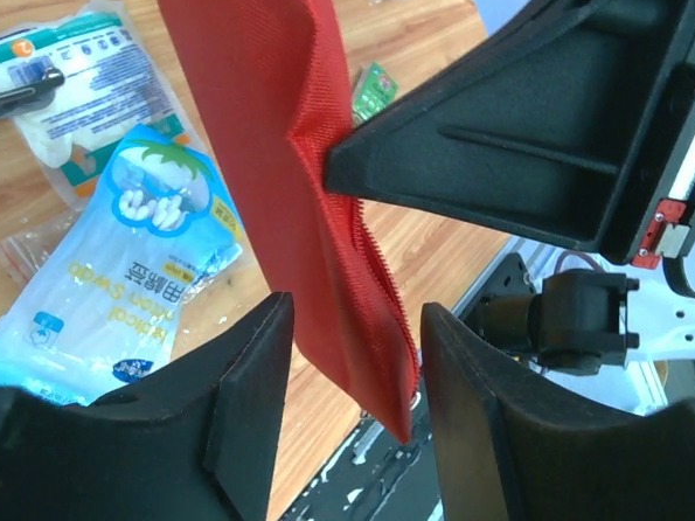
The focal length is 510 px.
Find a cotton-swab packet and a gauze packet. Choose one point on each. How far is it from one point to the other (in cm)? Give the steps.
Cotton-swab packet: at (104, 287), depth: about 26.7 cm
Gauze packet: at (75, 89), depth: about 28.3 cm
Offset in the image plane: about 11.4 cm
Depth offset = 28.3 - 26.7 = 1.6 cm
Distance = sqrt(offset in the image plane^2 + depth offset^2) = sqrt(11.4^2 + 1.6^2) = 11.5 cm
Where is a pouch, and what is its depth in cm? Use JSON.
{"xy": [262, 112], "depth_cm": 15.3}
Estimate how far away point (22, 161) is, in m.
0.273
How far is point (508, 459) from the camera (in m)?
0.065
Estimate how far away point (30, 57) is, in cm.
26.9
